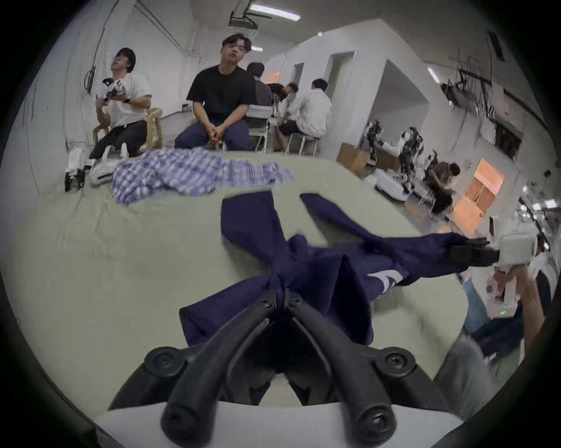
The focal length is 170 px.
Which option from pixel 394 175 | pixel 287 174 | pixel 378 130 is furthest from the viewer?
pixel 378 130

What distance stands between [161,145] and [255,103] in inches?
34.55

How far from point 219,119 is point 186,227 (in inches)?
41.39

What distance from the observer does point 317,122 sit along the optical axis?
1.748 m

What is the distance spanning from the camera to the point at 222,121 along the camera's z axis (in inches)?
40.46

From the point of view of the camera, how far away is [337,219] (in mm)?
472

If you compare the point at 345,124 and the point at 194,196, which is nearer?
the point at 194,196

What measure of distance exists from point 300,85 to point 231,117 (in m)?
3.851

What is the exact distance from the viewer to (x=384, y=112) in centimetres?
337.2

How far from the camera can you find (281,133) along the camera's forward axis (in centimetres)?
213.5

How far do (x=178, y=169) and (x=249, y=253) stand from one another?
0.443 meters

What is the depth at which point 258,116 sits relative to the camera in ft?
4.819

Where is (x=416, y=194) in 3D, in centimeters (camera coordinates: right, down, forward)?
(304.5, -67.1, 285.4)

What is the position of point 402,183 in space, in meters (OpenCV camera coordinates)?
(1.824, -0.625, 2.005)

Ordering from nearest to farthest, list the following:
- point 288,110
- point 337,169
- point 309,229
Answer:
point 309,229 → point 337,169 → point 288,110

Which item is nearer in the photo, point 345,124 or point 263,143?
point 263,143

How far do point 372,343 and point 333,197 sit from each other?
20.84 inches

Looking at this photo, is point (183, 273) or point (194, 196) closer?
point (183, 273)

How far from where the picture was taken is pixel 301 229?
1.459ft

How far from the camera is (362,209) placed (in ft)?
2.018

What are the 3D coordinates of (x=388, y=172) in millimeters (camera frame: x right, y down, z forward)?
(2080, -1001, 2663)

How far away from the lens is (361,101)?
201.3cm

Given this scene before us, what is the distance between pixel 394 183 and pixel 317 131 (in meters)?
1.322
